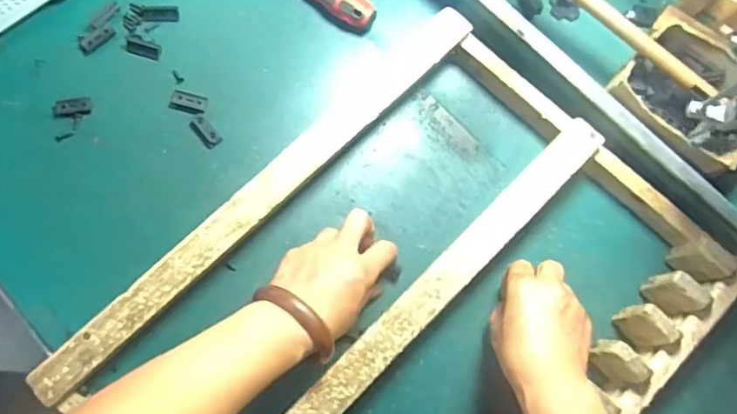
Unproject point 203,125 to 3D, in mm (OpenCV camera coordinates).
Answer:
(-167, -82, 593)

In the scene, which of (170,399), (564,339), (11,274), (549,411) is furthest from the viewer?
(11,274)

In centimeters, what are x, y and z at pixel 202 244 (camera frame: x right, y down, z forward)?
(-14.7, 3.3, 52.4)

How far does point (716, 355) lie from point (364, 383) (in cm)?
33.1

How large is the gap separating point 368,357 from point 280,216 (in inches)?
6.32

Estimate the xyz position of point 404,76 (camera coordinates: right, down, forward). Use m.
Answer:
(0.034, -0.129, 0.586)

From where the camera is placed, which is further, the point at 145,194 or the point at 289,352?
the point at 145,194

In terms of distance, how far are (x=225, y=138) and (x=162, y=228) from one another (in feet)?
0.352

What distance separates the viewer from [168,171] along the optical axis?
58.3cm

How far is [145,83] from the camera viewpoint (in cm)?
59.8

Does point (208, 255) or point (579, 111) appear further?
point (579, 111)

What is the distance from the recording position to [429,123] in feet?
2.007

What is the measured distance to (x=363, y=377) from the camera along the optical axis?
1.682ft

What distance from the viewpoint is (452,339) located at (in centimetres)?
57.4

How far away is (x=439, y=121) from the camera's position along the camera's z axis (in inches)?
24.12

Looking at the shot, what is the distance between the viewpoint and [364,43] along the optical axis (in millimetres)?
623

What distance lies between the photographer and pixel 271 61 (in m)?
0.622

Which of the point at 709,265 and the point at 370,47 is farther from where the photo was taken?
the point at 370,47

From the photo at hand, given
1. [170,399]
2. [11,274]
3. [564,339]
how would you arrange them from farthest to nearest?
[11,274] → [564,339] → [170,399]

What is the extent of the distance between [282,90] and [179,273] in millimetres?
217

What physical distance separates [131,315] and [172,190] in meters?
0.129

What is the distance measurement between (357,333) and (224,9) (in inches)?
14.34

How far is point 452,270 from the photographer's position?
53.8cm
